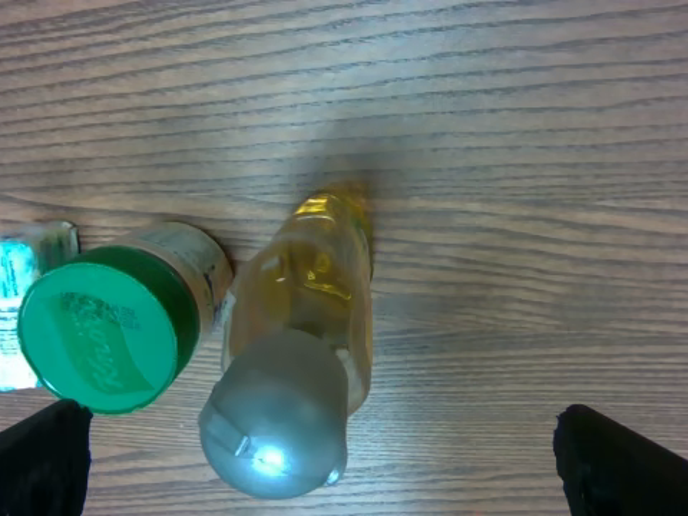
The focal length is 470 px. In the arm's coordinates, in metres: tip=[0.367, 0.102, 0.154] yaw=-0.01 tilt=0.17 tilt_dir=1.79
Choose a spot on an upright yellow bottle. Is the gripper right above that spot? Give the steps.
Upright yellow bottle: pixel (310, 310)
Where the gripper would land: (333, 426)
Offset right in the picture ~ -0.007 m
Offset up in the picture ~ 0.013 m
Picture right, in the arm's axes = (cos(yaw), sin(yaw)) = (cos(-0.01), sin(-0.01)) = (1.000, -0.010)
Picture up, in the arm's axes = (-sin(yaw), cos(yaw)) = (0.010, 1.000)
Move = offset right * picture right + offset up * picture up = -0.007 * (1.000, -0.010) + 0.013 * (0.010, 1.000) = (-0.007, 0.013) m
Goal = tip + move = (0.367, 0.102) + (-0.007, 0.013) = (0.360, 0.115) m
Length of the move = sqrt((-0.007)**2 + 0.013**2) = 0.015 m
Lined up (within 0.02 m)? 0.015 < 0.02, so yes
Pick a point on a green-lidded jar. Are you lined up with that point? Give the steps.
Green-lidded jar: pixel (102, 333)
Where the gripper would land: (333, 426)
Offset right in the picture ~ -0.093 m
Offset up in the picture ~ -0.019 m (as if seen from straight overhead; perspective puts the point's pixel above the landing spot)
Picture right, in the arm's axes = (cos(yaw), sin(yaw)) = (cos(-0.01), sin(-0.01)) = (1.000, -0.010)
Picture up, in the arm's axes = (-sin(yaw), cos(yaw)) = (0.010, 1.000)
Move = offset right * picture right + offset up * picture up = -0.093 * (1.000, -0.010) + (-0.019) * (0.010, 1.000) = (-0.093, -0.018) m
Goal = tip + move = (0.367, 0.102) + (-0.093, -0.018) = (0.274, 0.084) m
Length of the move = sqrt((-0.093)**2 + (-0.018)**2) = 0.095 m
Lined up (within 0.02 m)? 0.095 >= 0.02, so no
